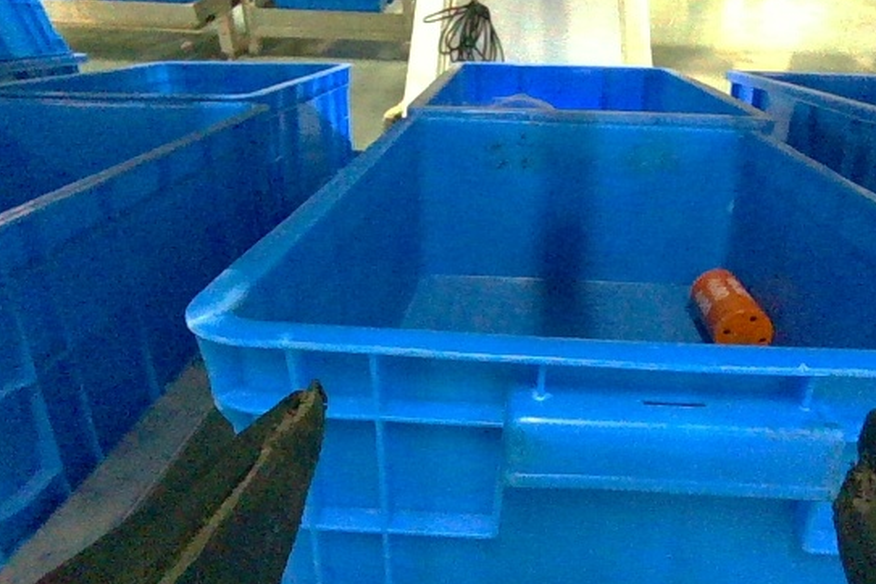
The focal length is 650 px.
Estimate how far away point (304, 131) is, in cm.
82.2
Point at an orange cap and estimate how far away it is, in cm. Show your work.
Pixel: (731, 307)
Endpoints: (704, 330), (754, 297)
Span in the image = √((754 - 704)² + (330 - 297)²) = 60 px
True span ≈ 4.6 cm
Distance = focal length × true span / span in the image = 650 × 4.6 / 60 = 49.8 cm
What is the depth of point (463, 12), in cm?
118.8
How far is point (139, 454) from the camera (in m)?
0.362
